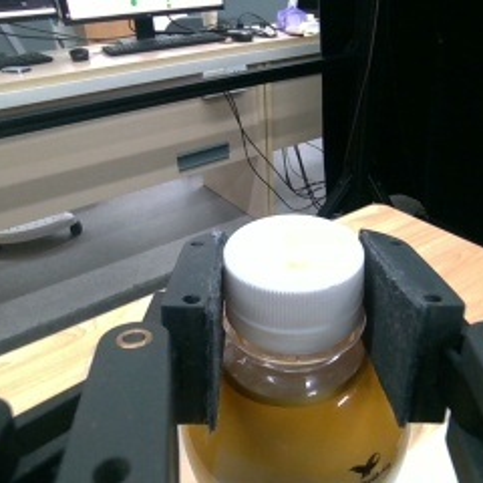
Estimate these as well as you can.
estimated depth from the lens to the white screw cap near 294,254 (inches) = 3.6
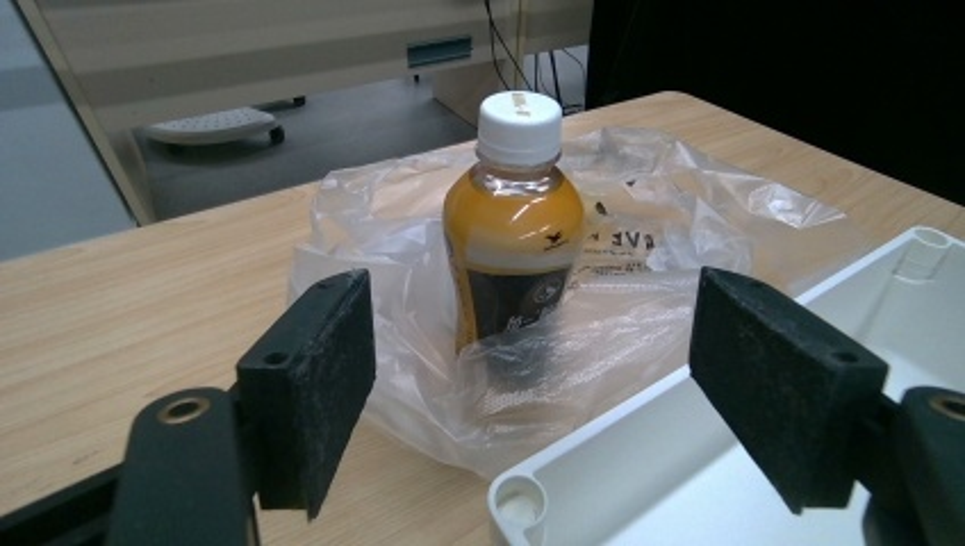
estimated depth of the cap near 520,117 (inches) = 6.6
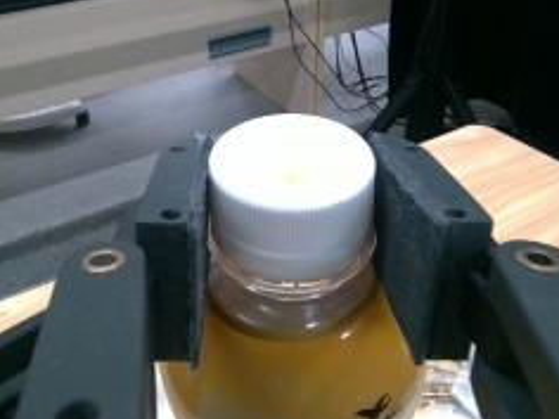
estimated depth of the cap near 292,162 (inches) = 3.5
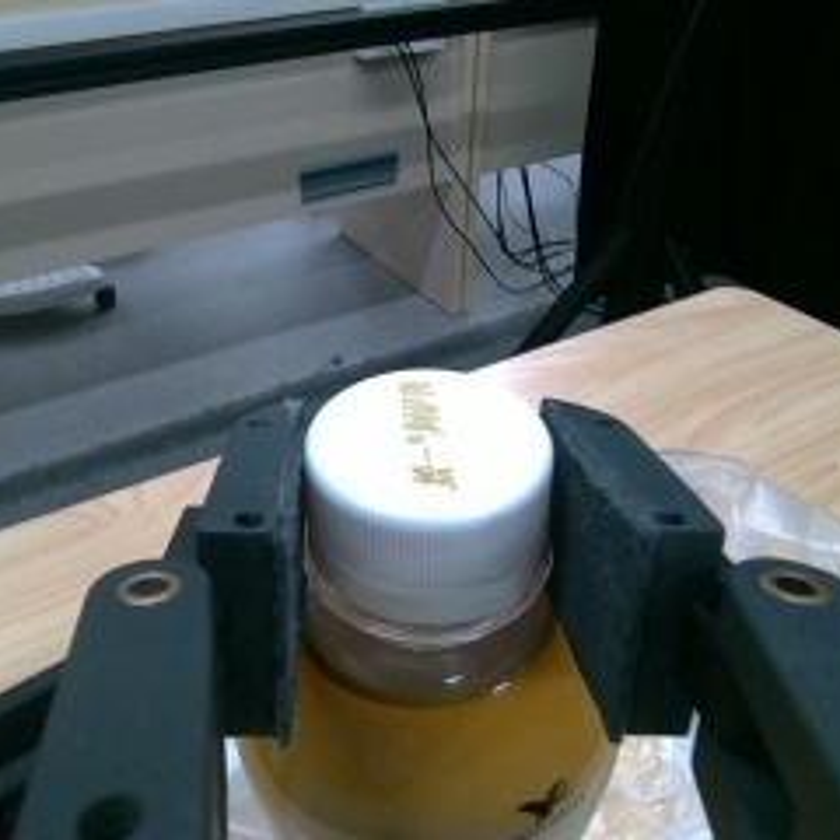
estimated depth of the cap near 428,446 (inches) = 3.5
